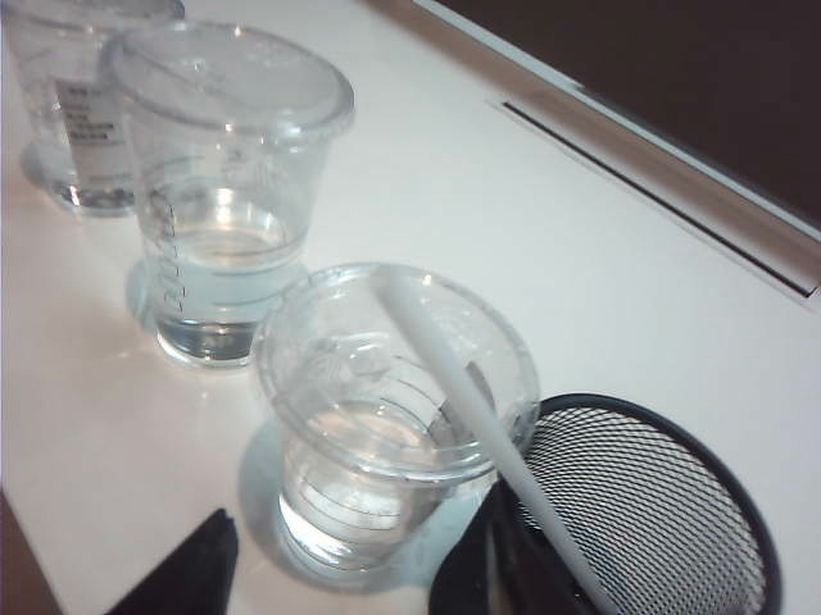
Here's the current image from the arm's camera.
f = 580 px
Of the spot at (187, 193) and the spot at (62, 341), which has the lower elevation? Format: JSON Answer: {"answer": "spot at (62, 341)"}
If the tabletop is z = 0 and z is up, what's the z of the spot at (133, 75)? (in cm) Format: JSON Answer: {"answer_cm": 14.1}
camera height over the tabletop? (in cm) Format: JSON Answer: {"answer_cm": 24.2}
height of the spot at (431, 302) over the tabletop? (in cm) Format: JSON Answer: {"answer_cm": 10.4}
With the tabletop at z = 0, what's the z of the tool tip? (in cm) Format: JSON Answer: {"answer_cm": 15.2}
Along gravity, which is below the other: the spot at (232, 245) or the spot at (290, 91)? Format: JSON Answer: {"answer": "spot at (232, 245)"}
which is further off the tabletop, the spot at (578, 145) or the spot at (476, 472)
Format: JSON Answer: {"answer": "spot at (476, 472)"}
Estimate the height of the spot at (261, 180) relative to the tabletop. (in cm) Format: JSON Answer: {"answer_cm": 11.6}
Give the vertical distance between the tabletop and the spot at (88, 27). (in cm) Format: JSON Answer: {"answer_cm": 12.0}
